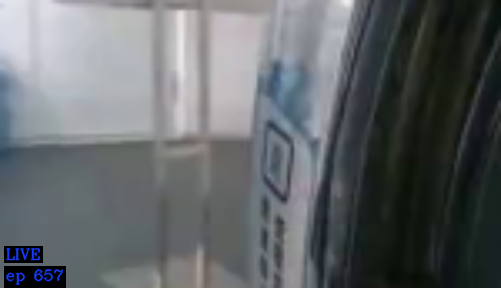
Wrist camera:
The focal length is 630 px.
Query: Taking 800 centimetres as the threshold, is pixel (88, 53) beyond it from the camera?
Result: no
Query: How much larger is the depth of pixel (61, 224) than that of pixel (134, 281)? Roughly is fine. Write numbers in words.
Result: forty-one centimetres
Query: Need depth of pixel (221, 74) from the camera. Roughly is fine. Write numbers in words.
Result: three hundred thirty-six centimetres
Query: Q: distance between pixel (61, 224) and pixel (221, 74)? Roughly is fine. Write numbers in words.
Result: one hundred fifty-six centimetres
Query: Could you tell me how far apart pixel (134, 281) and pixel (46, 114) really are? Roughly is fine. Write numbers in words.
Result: one hundred eighty-five centimetres
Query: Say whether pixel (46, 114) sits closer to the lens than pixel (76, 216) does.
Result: no
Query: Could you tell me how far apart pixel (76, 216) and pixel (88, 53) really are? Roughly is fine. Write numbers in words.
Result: one hundred thirty-three centimetres
